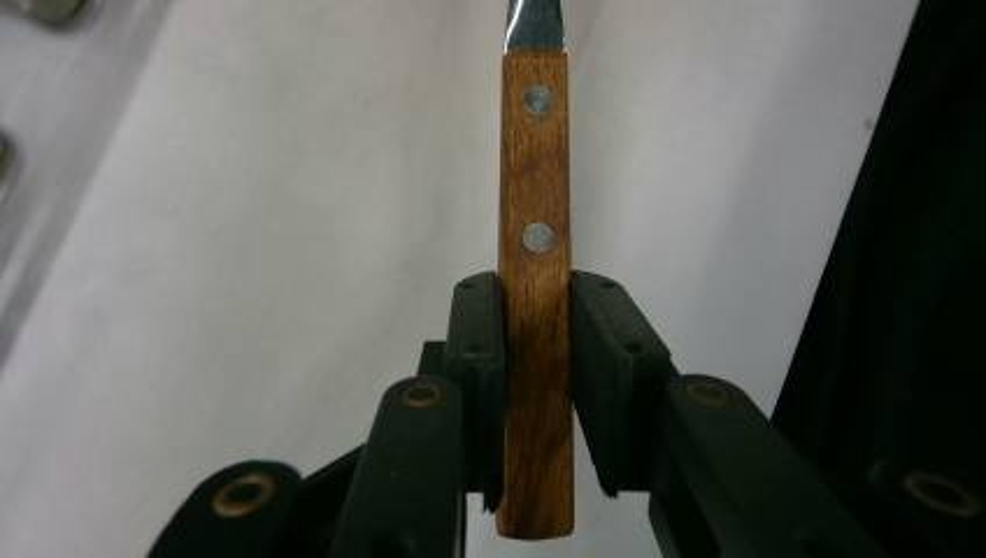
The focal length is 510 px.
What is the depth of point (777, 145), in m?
0.150
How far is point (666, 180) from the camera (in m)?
0.150
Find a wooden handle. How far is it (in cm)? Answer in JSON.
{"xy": [536, 517], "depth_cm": 8.6}
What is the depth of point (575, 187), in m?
0.150
